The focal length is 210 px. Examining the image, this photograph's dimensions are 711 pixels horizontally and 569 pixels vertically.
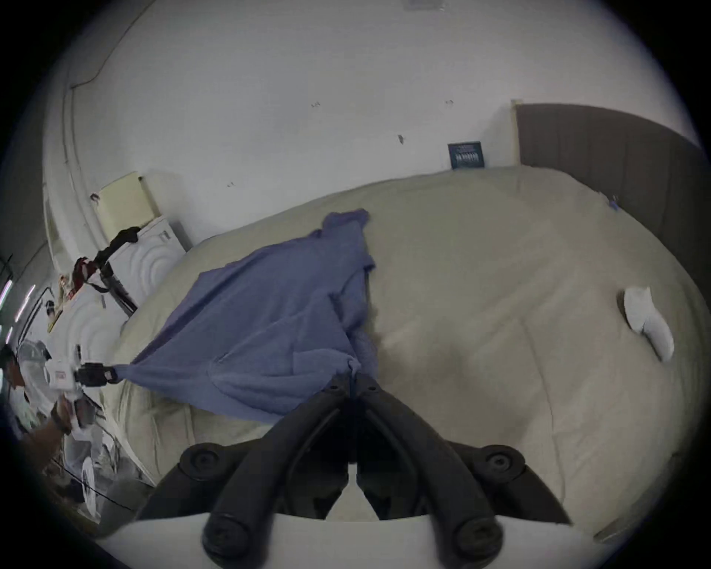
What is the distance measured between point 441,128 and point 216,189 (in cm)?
130.0

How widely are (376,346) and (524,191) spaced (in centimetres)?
58.5

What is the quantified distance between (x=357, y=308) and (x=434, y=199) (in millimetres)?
436

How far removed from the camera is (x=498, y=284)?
9.80 inches

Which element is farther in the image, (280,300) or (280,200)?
(280,200)

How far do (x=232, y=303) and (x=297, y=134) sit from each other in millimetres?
905

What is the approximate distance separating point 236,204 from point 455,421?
1.389 metres

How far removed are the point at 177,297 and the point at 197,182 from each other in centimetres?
91.9

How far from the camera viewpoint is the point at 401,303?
11.09 inches

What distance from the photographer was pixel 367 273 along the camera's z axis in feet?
1.173

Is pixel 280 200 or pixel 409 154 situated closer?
pixel 409 154

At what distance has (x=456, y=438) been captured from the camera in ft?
0.458

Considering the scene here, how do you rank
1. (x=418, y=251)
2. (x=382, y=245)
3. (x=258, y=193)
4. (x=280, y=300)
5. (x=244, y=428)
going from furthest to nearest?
(x=258, y=193) → (x=382, y=245) → (x=418, y=251) → (x=280, y=300) → (x=244, y=428)

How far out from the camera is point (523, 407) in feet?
0.433

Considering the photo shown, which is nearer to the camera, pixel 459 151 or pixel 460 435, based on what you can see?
pixel 460 435

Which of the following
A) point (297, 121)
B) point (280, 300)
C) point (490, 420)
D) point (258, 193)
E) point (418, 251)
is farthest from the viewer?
point (258, 193)

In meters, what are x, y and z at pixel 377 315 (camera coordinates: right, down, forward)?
(0.030, 0.041, 0.278)

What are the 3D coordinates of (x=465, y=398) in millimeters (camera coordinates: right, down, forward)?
(104, 108, 164)

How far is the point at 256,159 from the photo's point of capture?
3.009ft

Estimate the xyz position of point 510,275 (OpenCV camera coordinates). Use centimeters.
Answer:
(22.5, -1.4, 25.2)

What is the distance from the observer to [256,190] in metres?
1.033

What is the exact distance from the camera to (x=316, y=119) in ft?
2.567

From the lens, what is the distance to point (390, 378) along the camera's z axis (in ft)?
0.678
